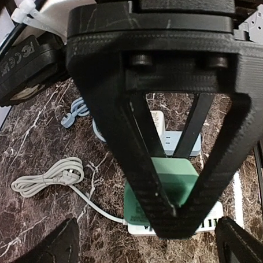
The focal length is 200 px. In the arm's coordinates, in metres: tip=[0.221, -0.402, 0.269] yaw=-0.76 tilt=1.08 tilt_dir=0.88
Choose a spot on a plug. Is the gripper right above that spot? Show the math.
Plug: pixel (182, 182)
Going straight down, the gripper lands at: (149, 229)
Offset right in the image ≈ 0.018 m
Offset up in the image ≈ 0.021 m
Image right, in the arm's axes = (cos(yaw), sin(yaw)) = (cos(-0.76), sin(-0.76)) = (0.725, -0.689)
Image up, in the arm's axes = (-sin(yaw), cos(yaw)) = (0.689, 0.725)
Move = offset right × image right + offset up × image up = 0.018 × (0.725, -0.689) + 0.021 × (0.689, 0.725) = (0.028, 0.003) m
Goal = tip + move = (0.221, -0.402) + (0.028, 0.003) = (0.249, -0.399) m
Distance to move = √(0.028² + 0.003²) = 0.028 m
Lined up (within 0.02 m)? 0.028 ≥ 0.02, so no
